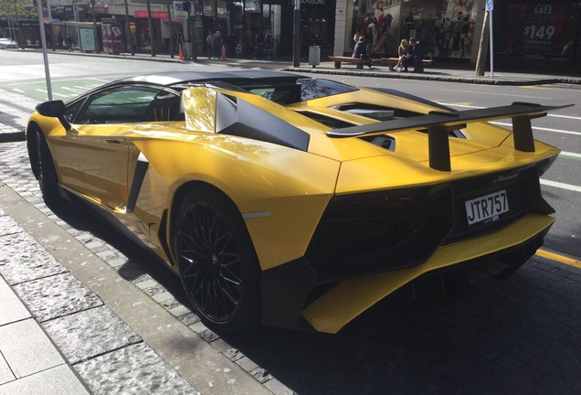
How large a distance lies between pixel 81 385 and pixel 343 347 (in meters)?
1.29

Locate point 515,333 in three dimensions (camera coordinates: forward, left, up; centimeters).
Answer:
(283, -125, -75)

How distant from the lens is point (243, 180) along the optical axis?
238 centimetres

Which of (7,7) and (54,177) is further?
(7,7)

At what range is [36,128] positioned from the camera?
488 cm

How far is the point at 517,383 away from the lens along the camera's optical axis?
2.40 meters

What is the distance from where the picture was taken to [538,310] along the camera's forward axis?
308 centimetres

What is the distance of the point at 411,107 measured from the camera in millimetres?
3605

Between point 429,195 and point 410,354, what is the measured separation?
0.92 meters

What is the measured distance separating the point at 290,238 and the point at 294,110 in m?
1.45

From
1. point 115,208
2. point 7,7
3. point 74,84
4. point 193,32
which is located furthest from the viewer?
point 7,7

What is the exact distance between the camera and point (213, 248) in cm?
266

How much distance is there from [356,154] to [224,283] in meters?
0.96

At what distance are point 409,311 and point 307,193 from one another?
3.23ft

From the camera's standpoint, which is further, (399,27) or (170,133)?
(399,27)

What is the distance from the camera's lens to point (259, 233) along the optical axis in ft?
7.64

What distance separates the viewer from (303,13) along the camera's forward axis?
3462 centimetres

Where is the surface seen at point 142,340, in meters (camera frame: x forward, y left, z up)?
(2.73, 0.79, -0.76)

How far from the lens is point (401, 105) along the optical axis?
3658mm

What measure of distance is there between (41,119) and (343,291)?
12.2 feet

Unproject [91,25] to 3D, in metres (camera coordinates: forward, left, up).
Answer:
(47.28, 18.39, 15.94)

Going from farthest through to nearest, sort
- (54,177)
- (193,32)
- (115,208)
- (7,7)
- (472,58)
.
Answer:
(7,7) → (193,32) → (472,58) → (54,177) → (115,208)

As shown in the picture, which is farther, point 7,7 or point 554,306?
point 7,7
